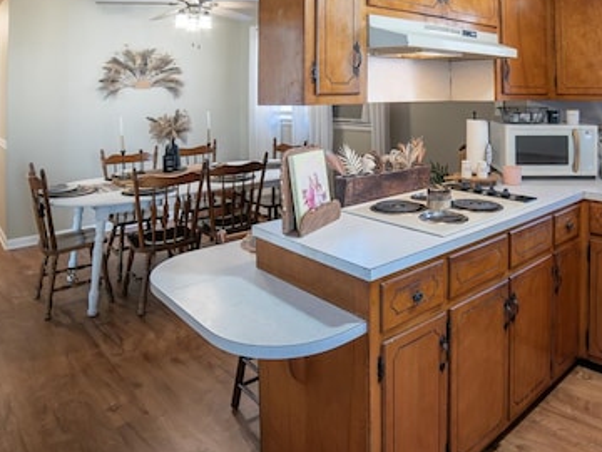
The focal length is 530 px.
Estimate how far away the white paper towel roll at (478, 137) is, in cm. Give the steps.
Edges: (476, 118), (479, 161)
Physical size ≈ 23.9 cm
Size in the image = √((479 - 476)² + (161 - 118)²) = 43 px
Distance from the camera = focal length × physical size / size in the image = 530 × 23.9 / 43 = 294.6 cm
